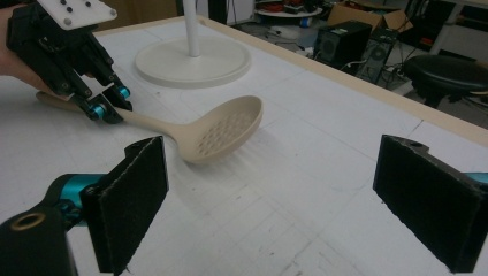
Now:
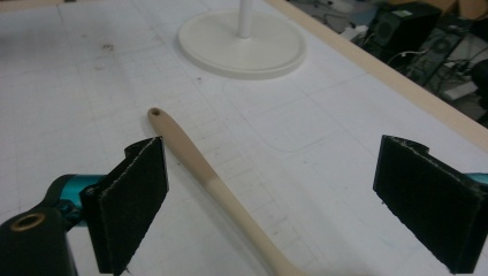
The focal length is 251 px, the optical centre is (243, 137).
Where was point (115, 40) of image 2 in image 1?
hidden
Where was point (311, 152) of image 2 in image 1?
[263, 133]
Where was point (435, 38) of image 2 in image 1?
[371, 48]
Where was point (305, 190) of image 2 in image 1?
[261, 162]
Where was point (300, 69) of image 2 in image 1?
[248, 74]
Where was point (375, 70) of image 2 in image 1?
[312, 67]
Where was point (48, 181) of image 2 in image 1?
[19, 192]
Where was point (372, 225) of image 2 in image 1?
[321, 179]
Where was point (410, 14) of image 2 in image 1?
[346, 31]
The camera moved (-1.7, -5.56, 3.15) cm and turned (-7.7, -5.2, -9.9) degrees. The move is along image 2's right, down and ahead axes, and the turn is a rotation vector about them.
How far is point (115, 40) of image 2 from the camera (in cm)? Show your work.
Same point in image 1: hidden, so can't triangulate
Depth ≈ 38.7 cm
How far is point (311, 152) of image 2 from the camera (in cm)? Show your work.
Same point in image 1: (263, 133)
Lens distortion: small
Without the rotation = (263, 133) rotated by (7.7, 5.2, 9.9) degrees = (290, 104)
Shift in y = 104 - 152 = -48 px
Pixels from centre = 104 - 137 = -33 px
Depth = (focal length * move down - pixels from centre * move ahead) / shift = (251 * (-5.56) - (-33) * 3.15) / (-48) = (-1395.56 - (-103.95)) / (-48) = -1291.61 / (-48) = 26.9 cm
